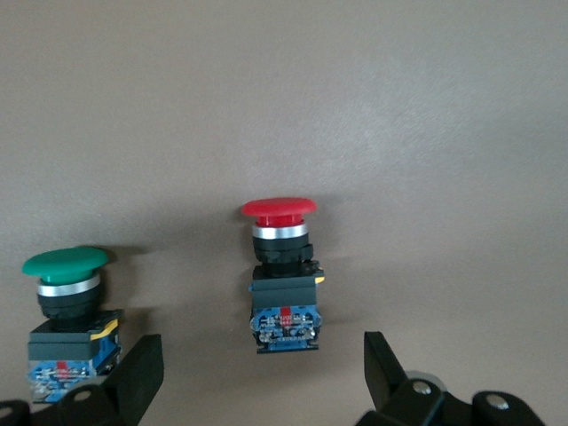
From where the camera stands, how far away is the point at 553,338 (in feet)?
0.670

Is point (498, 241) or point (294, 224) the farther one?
point (498, 241)

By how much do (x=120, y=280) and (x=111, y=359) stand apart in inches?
1.77

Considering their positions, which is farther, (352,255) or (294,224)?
(352,255)

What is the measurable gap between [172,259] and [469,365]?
18.9 centimetres

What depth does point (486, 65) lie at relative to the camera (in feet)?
0.626

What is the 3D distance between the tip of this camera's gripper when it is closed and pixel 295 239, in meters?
0.051

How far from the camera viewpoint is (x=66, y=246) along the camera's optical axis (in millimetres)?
201

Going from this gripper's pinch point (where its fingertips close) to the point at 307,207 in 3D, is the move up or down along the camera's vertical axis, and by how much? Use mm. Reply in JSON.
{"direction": "up", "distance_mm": 63}

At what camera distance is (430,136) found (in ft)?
0.638

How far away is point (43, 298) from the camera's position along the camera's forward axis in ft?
0.571

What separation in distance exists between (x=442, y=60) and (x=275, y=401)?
222 mm

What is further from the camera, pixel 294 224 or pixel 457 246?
pixel 457 246

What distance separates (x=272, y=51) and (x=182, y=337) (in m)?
0.175

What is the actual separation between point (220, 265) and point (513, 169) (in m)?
0.178

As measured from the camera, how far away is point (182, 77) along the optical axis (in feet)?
0.631

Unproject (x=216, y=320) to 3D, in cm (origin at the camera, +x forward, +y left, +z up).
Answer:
(20.5, 4.1, -6.4)

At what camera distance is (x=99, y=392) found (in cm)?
10.6

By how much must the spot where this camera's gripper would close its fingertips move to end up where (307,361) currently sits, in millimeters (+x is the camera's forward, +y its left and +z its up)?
(43, -24, -29)

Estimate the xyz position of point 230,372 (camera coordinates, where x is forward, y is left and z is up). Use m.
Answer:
(0.208, 0.034, -0.096)

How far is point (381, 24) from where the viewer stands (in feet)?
0.621

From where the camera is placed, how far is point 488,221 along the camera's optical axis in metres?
0.199

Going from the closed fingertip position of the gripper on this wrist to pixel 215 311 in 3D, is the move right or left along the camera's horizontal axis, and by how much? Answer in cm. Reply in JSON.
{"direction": "left", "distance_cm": 3.1}

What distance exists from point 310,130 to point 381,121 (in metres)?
0.040

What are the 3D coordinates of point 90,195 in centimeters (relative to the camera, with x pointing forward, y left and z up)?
(19.8, 11.3, 1.1)
